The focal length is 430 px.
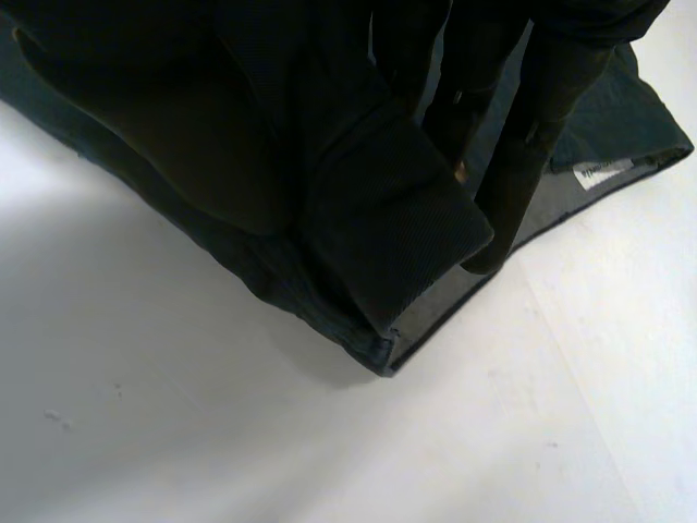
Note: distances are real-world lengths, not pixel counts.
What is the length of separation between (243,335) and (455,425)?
9.5cm

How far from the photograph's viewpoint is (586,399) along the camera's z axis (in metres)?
0.21

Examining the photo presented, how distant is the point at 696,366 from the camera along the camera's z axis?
0.27m

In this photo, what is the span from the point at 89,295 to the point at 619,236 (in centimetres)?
29.3

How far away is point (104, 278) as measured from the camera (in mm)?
138

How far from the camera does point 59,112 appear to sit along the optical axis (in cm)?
14.2

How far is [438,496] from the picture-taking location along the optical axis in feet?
0.54

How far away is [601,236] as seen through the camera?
0.868 feet

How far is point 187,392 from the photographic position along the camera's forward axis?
0.454 feet

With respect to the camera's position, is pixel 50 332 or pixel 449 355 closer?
pixel 50 332

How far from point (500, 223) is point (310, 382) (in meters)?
0.09

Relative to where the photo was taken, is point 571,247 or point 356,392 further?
point 571,247

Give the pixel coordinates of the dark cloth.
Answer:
(403,229)

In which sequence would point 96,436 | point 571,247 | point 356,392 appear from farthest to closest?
point 571,247 > point 356,392 > point 96,436

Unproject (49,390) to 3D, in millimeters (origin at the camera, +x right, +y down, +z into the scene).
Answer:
(-86, 39, 124)

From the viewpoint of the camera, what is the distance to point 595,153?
284mm

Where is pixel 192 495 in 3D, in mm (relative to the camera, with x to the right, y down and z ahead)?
(-47, 73, 131)

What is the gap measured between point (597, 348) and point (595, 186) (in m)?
0.11
